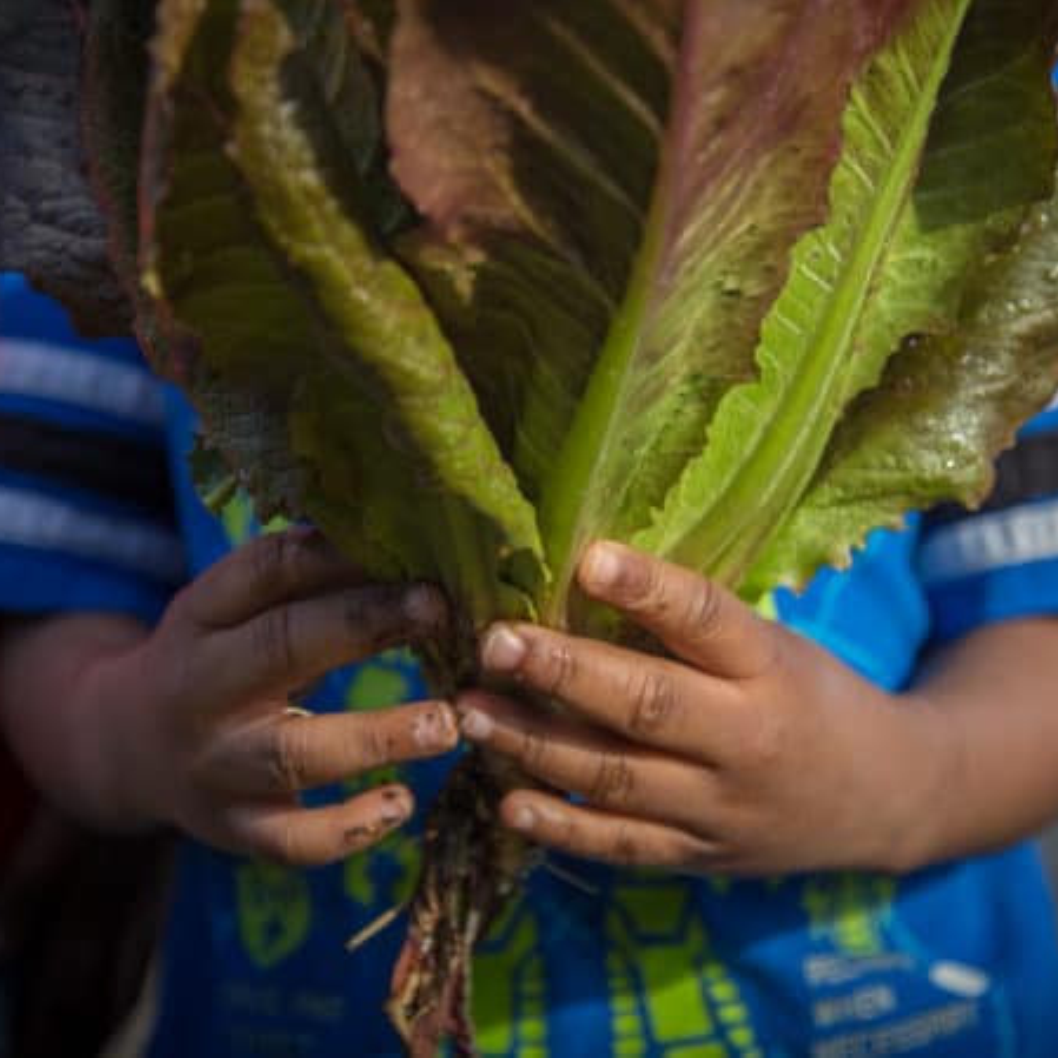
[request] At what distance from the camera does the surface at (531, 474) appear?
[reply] Around 53.4 cm.
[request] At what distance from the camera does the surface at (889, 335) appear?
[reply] Around 57.9 cm.
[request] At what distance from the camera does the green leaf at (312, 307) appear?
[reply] Around 49.6 cm.
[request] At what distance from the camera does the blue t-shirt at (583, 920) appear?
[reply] Around 68.2 cm.
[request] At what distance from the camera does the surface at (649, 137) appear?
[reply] Around 47.7 cm.
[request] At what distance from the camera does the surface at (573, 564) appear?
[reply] Around 54.2 cm.
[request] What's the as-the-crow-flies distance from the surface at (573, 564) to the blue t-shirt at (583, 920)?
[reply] I'd say 18.4 cm.
